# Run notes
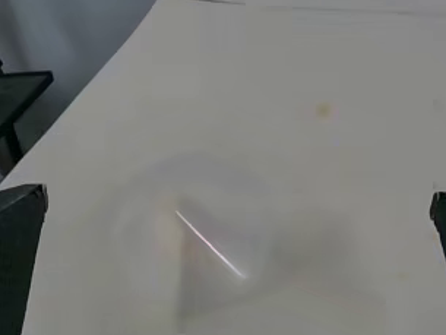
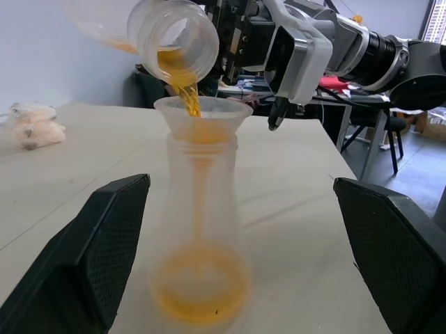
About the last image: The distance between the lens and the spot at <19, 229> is 29 centimetres.
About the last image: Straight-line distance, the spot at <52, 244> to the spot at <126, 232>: 2 centimetres.
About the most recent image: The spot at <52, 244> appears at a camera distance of 6 centimetres.
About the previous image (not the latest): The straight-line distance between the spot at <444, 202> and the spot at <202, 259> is 15 centimetres.
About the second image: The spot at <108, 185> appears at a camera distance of 8 centimetres.
